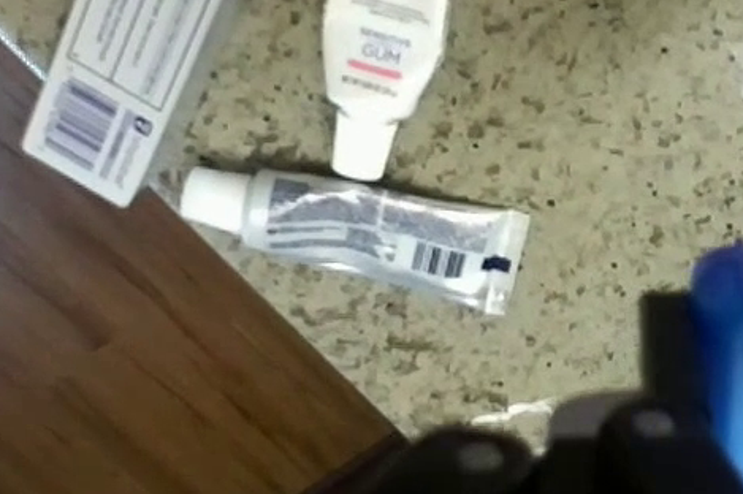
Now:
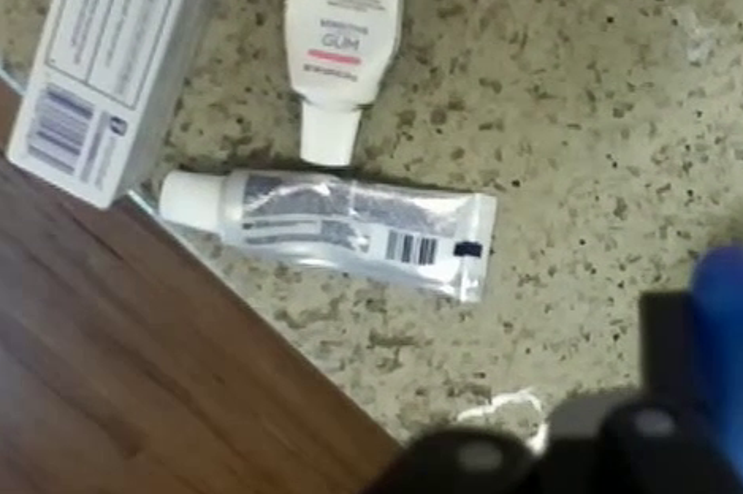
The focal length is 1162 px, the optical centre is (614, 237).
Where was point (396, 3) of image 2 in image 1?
[442, 18]
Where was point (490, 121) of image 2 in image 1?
[529, 140]
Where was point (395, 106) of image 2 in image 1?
[431, 117]
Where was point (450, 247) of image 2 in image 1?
[478, 262]
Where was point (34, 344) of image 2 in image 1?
[0, 230]
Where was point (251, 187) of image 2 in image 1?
[277, 192]
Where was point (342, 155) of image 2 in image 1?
[376, 172]
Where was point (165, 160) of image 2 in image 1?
[185, 151]
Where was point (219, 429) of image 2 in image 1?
[188, 327]
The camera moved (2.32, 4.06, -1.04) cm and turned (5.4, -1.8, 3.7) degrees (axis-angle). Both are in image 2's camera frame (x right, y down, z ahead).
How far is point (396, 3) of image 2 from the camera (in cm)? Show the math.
Same point in image 1: (442, 18)
Lens distortion: small
With the camera's turn undone = (442, 18) rotated by (-5.4, 1.8, -3.7) degrees = (471, 141)
Parallax in y = 141 − 3 = 138 px
Pixels from centre = 141 − 237 = -96 px
Depth = (focal length × move down − pixels from centre × move ahead) / parallax = (1162 × 4.06 − (-96) × (-1.04)) / 138 = (4717.72 − 99.84) / 138 = 4617.88 / 138 = 33.5 cm
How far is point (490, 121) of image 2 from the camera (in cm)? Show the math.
Same point in image 1: (529, 140)
Lens distortion: small
With the camera's turn undone = (529, 140) rotated by (-5.4, 1.8, -3.7) degrees = (563, 254)
Parallax in y = 254 − 121 = 133 px
Pixels from centre = 254 − 237 = 17 px
Depth = (focal length × move down − pixels from centre × move ahead) / parallax = (1162 × 4.06 − 17 × (-1.04)) / 133 = (4717.72 − (-17.68)) / 133 = 4735.4 / 133 = 35.6 cm
